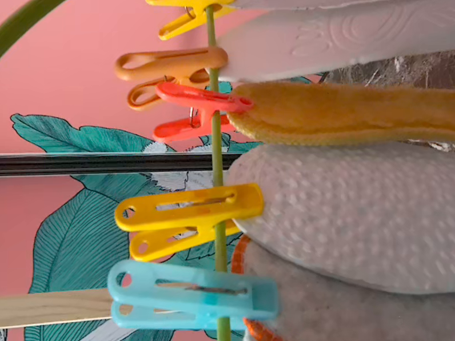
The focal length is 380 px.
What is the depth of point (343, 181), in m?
0.163
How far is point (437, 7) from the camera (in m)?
0.228
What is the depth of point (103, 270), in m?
0.798
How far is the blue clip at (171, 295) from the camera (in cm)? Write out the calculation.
Physical size ~ 5.5 cm
Endpoints: (109, 293), (278, 299)
Size in pixels = sqrt((278 - 109)**2 + (299 - 293)**2) = 169 px
Depth = focal length * physical size / size in pixels = 380 * 5.5 / 169 = 12.4 cm
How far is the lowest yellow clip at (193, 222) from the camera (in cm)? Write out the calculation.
Physical size ~ 5.1 cm
Endpoints: (127, 231), (261, 213)
Size in pixels = sqrt((261 - 127)**2 + (231 - 213)**2) = 135 px
Depth = focal length * physical size / size in pixels = 380 * 5.1 / 135 = 14.4 cm
